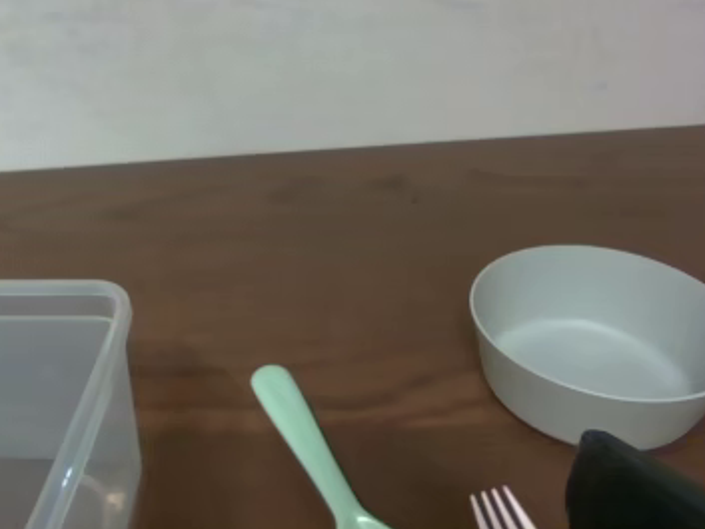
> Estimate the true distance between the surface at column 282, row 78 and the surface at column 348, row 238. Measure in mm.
178 mm.
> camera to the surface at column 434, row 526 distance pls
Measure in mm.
283 mm.
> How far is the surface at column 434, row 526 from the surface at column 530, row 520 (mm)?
39 mm.
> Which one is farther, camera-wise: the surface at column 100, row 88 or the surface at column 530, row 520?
The surface at column 100, row 88.
